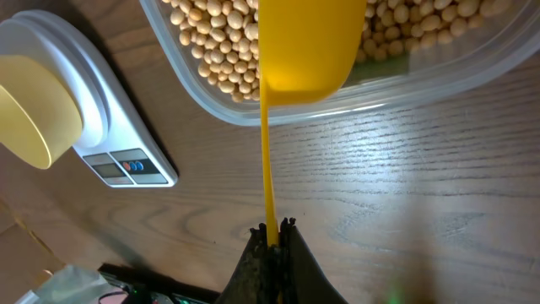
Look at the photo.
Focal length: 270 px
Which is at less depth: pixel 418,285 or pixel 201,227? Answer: Going with pixel 418,285.
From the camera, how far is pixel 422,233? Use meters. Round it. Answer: Pixel 422,233 sits about 0.23m away.
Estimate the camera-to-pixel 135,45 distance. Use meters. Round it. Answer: Roughly 0.25m.
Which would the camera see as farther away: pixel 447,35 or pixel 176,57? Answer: My answer is pixel 176,57.
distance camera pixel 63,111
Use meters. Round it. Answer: Approximately 0.26m.
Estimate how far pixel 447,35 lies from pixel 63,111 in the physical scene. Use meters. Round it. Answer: Estimated: 0.31m.
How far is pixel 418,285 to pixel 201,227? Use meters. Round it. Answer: Close to 0.27m.
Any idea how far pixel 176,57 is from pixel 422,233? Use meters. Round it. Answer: approx 0.23m
